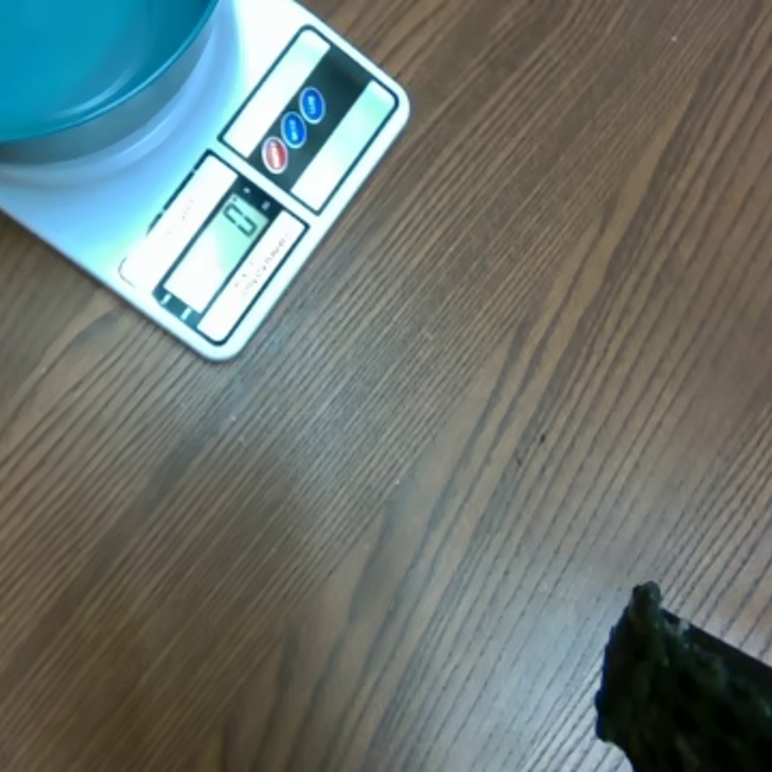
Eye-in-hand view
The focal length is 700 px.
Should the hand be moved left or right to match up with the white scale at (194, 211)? That's left.
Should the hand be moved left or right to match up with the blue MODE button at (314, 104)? That's right.
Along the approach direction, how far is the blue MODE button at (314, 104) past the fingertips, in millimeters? Around 262 millimeters forward.
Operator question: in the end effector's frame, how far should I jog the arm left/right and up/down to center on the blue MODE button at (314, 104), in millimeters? It's 12 millimeters right and 50 millimeters up.
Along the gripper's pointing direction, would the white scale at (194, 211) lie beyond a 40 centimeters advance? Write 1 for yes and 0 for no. 0
